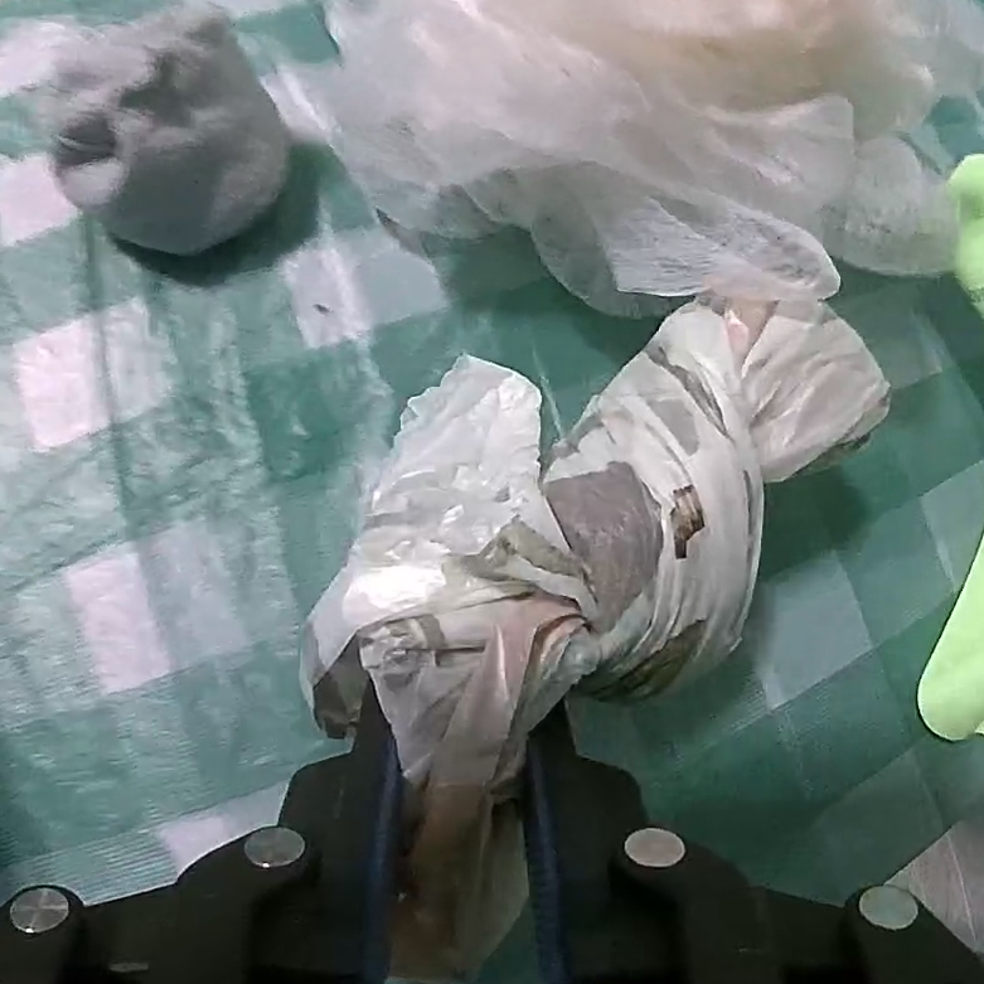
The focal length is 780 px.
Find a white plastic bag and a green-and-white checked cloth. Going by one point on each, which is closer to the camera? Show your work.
White plastic bag: at (505, 575), depth: about 10.5 cm
Green-and-white checked cloth: at (85, 473), depth: about 16.0 cm
Compare the depths: 10.5 < 16.0
Answer: white plastic bag
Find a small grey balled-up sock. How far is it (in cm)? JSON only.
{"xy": [169, 136], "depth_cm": 14.2}
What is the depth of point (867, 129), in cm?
13.0
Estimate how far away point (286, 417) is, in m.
0.170
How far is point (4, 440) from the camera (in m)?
0.159
